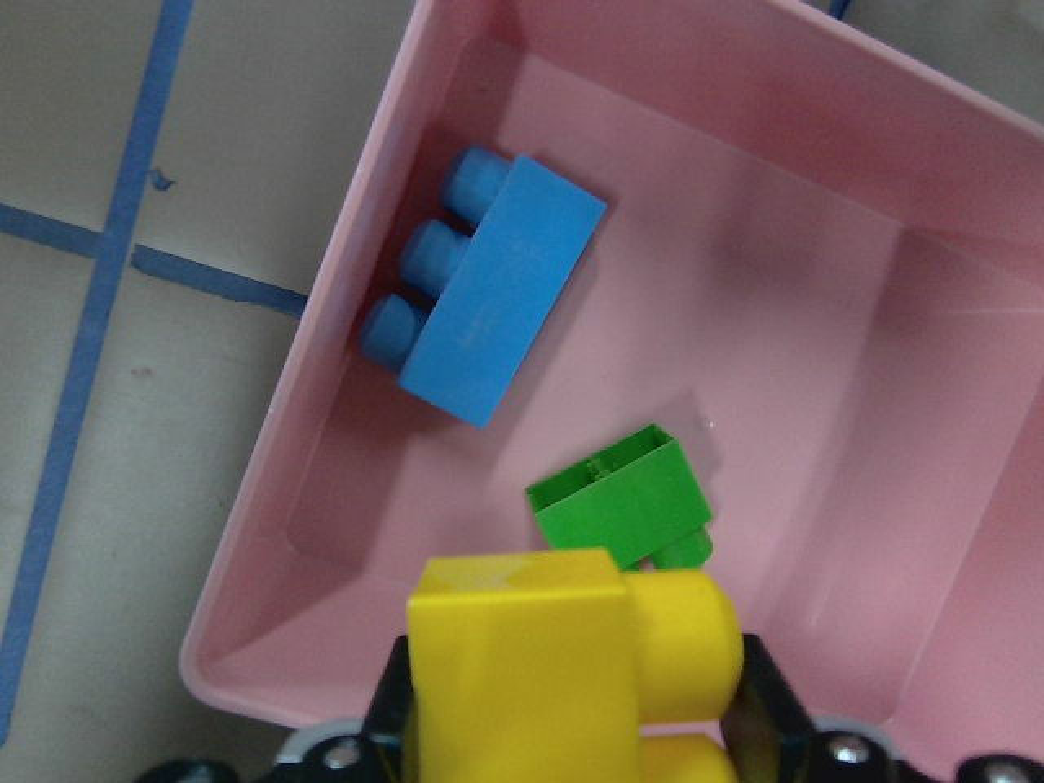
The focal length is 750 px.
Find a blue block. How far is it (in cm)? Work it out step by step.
Location: (498, 281)
Edge pixels: (415, 394), (540, 165)
Size in the image = √((540 - 415)² + (394 - 165)²) = 261 px
Real size ≈ 9.4 cm
Depth = focal length · real size / size in the image = 750 · 9.4 / 261 = 27.0 cm
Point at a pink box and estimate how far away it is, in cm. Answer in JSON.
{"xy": [806, 286], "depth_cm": 33.0}
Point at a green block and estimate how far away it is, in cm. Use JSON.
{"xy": [632, 501], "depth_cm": 29.6}
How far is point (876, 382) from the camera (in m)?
0.34
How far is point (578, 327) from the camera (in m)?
0.32
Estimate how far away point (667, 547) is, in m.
0.30
